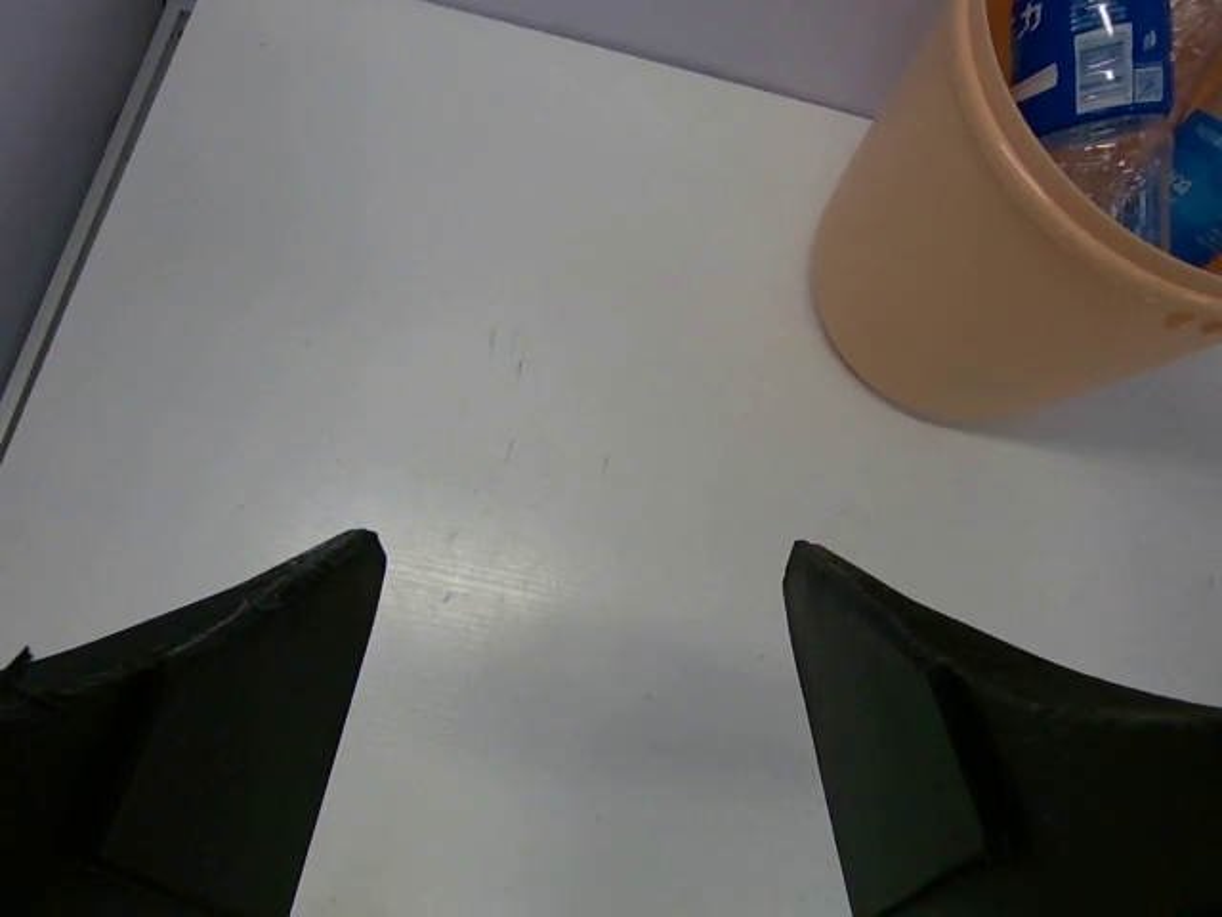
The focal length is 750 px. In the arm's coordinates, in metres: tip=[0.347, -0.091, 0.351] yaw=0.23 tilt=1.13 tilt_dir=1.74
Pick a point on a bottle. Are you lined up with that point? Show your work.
Bottle: at (1093, 58)
Spot straight below the gripper: (530, 618)
Offset right in the picture ≈ 0.230 m
Offset up in the picture ≈ 0.235 m
Picture right, in the arm's axes = (cos(yaw), sin(yaw)) = (cos(0.23), sin(0.23)) = (0.974, 0.228)
Picture up, in the arm's axes = (-sin(yaw), cos(yaw)) = (-0.228, 0.974)
Move = offset right × picture right + offset up × picture up = 0.230 × (0.974, 0.228) + 0.235 × (-0.228, 0.974) = (0.170, 0.281) m
Goal = tip + move = (0.347, -0.091) + (0.170, 0.281) = (0.517, 0.190) m
Length of the move = √(0.170² + 0.281²) = 0.328 m
Lined up (within 0.02 m)? 0.328 ≥ 0.02, so no
